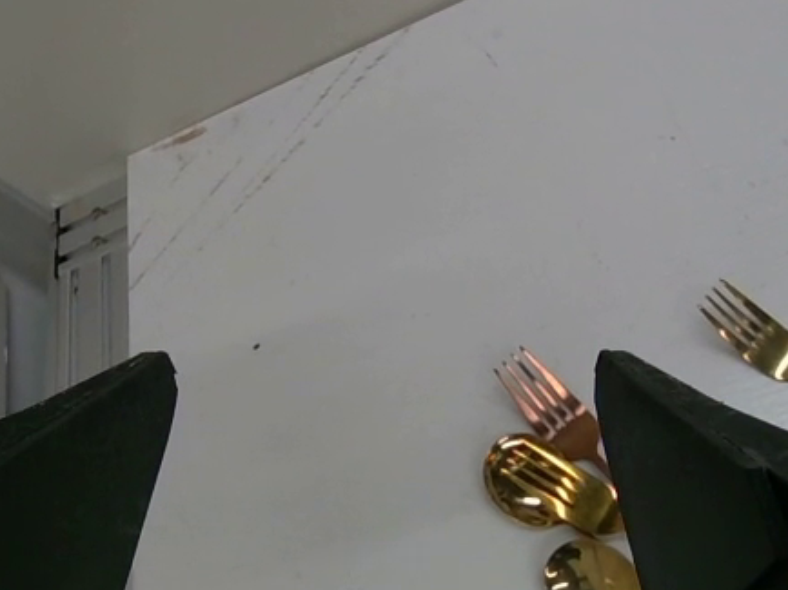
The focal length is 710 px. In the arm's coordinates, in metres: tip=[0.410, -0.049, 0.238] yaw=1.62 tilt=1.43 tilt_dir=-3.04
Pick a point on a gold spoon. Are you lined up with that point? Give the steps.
Gold spoon: pixel (589, 578)
Where the gripper would land if lowered straight down: (557, 552)
Error right in the image ≈ 0.012 m
Error up in the image ≈ -0.012 m
Image right, in the arm's axes = (cos(yaw), sin(yaw)) = (cos(1.62), sin(1.62)) = (-0.049, 0.999)
Image up, in the arm's axes = (-sin(yaw), cos(yaw)) = (-0.999, -0.049)
Move = error right × image right + error up × image up = 0.012 × (-0.049, 0.999) + (-0.012) × (-0.999, -0.049) = (0.011, 0.013) m
Goal = tip + move = (0.410, -0.049) + (0.011, 0.013) = (0.421, -0.036) m
Length of the move = √(0.011² + 0.013²) = 0.017 m
Lined up (within 0.02 m)? 0.017 < 0.02, so yes
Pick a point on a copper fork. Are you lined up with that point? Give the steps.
Copper fork: pixel (549, 405)
Where the gripper would land if lowered straight down: (557, 552)
Error right in the image ≈ 0.003 m
Error up in the image ≈ 0.070 m
Image right, in the arm's axes = (cos(yaw), sin(yaw)) = (cos(1.62), sin(1.62)) = (-0.049, 0.999)
Image up, in the arm's axes = (-sin(yaw), cos(yaw)) = (-0.999, -0.049)
Move = error right × image right + error up × image up = 0.003 × (-0.049, 0.999) + 0.070 × (-0.999, -0.049) = (-0.070, 0.000) m
Goal = tip + move = (0.410, -0.049) + (-0.070, 0.000) = (0.340, -0.049) m
Length of the move = √((-0.070)² + 0.000²) = 0.070 m
Lined up (within 0.02 m)? 0.070 ≥ 0.02, so no
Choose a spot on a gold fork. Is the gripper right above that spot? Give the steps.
Gold fork: pixel (767, 344)
Where the gripper would land if lowered straight down: (557, 552)
Error right in the image ≈ 0.109 m
Error up in the image ≈ 0.087 m
Image right, in the arm's axes = (cos(yaw), sin(yaw)) = (cos(1.62), sin(1.62)) = (-0.049, 0.999)
Image up, in the arm's axes = (-sin(yaw), cos(yaw)) = (-0.999, -0.049)
Move = error right × image right + error up × image up = 0.109 × (-0.049, 0.999) + 0.087 × (-0.999, -0.049) = (-0.092, 0.105) m
Goal = tip + move = (0.410, -0.049) + (-0.092, 0.105) = (0.318, 0.056) m
Length of the move = √((-0.092)² + 0.105²) = 0.140 m
Lined up (within 0.02 m)? 0.140 ≥ 0.02, so no
